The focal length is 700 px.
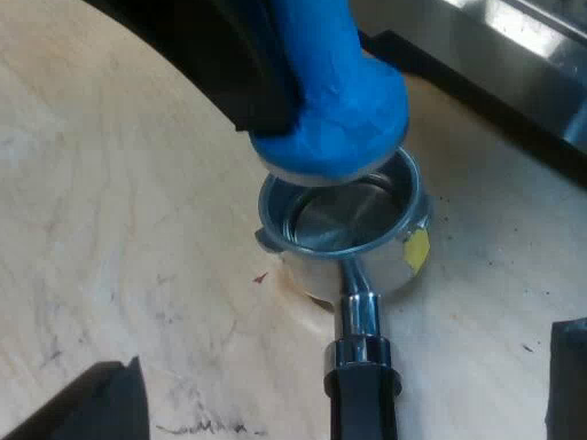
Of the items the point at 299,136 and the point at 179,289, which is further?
the point at 179,289

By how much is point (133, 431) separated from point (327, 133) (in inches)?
4.67

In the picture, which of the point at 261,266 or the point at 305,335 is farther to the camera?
the point at 261,266

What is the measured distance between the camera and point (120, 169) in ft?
1.06

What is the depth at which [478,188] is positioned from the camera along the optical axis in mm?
289

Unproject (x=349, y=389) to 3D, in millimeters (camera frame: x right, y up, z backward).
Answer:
(18, -54, -221)

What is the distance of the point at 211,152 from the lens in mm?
321

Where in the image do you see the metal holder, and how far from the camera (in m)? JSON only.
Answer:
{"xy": [344, 229], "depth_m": 0.266}

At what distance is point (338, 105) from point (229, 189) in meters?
0.12

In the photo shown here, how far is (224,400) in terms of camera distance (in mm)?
251

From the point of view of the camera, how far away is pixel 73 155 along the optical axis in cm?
33.2

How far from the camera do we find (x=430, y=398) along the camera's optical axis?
0.790ft

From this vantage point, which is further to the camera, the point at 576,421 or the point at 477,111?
the point at 477,111

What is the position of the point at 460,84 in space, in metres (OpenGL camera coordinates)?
(0.073, 0.060, -0.307)

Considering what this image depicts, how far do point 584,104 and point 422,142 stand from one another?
7.5cm

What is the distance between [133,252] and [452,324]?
13.3cm

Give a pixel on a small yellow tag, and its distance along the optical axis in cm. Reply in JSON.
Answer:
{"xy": [416, 249], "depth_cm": 24.4}

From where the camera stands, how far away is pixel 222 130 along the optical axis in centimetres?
32.9

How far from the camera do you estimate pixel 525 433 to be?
0.23 meters
